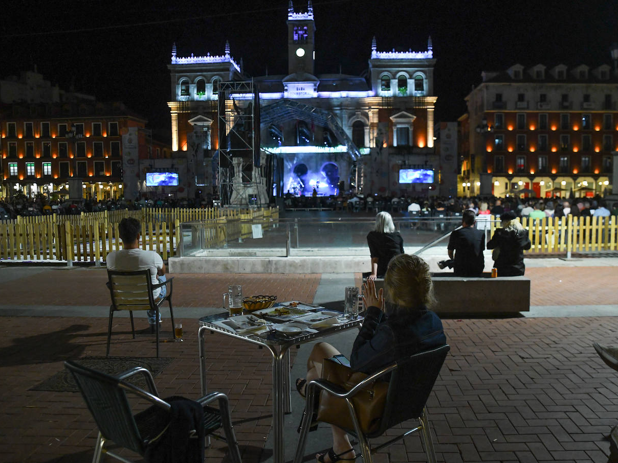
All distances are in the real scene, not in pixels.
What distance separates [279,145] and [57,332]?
159 feet

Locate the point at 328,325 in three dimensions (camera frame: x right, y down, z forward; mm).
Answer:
(136, 643, 3544)

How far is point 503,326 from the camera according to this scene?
6450 millimetres

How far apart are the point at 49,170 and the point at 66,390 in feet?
208

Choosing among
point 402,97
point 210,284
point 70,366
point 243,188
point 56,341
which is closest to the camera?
point 70,366

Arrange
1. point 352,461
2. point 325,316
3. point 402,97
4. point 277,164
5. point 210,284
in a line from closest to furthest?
point 352,461 < point 325,316 < point 210,284 < point 277,164 < point 402,97

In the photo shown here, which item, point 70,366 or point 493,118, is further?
point 493,118

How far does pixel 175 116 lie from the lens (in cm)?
5628

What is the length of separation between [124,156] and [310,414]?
2145 inches

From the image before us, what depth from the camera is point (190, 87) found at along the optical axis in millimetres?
56608

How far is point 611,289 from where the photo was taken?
28.2 feet

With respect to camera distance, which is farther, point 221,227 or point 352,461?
point 221,227

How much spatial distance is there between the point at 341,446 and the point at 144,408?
193 cm

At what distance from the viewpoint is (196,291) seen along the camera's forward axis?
9022 millimetres

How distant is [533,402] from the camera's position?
13.5ft

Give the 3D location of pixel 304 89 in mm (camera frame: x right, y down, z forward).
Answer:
(-492, -14832, 54107)

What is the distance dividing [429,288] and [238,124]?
2543cm

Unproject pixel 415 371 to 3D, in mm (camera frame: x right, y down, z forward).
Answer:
(567, 743, 2731)

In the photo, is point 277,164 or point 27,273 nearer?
point 27,273

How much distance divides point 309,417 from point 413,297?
36.2 inches

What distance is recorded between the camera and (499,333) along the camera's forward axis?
6124 millimetres

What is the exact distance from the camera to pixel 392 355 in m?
2.76

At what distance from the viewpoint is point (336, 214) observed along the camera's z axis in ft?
99.6
